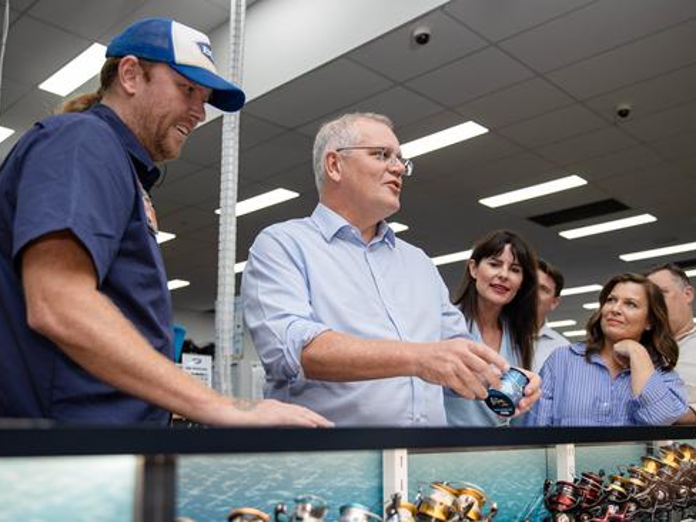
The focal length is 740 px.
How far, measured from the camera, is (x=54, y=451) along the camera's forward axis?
0.66 metres

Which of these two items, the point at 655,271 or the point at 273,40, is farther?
the point at 273,40

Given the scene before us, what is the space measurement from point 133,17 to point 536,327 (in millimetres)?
3765

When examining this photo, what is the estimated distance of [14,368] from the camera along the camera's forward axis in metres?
1.23

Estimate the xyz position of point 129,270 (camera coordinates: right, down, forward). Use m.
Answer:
(-0.38, 0.02, 1.30)

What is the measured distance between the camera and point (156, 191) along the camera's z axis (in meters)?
7.96

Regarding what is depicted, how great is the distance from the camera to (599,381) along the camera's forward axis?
276 cm

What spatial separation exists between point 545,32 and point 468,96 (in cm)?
101

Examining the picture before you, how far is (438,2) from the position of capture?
4428mm

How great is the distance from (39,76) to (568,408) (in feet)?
16.9

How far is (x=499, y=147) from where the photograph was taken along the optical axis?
677 cm

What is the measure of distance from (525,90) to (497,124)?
0.67 m

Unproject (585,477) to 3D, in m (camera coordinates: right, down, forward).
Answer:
(0.53, 0.48, 1.62)

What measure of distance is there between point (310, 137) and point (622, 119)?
2667mm

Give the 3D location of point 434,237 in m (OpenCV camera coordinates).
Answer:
(1.17, -0.32, 9.98)

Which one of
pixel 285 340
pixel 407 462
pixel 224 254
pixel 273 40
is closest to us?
pixel 407 462

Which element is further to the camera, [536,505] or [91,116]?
[536,505]

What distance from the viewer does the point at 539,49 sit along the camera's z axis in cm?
499

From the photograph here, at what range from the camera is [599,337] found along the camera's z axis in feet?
9.77

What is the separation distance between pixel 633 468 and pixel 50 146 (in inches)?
58.0

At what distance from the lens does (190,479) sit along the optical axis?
98 cm

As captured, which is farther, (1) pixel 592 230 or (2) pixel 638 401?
(1) pixel 592 230

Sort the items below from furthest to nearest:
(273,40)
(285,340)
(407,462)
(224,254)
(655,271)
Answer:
(273,40) → (655,271) → (224,254) → (285,340) → (407,462)
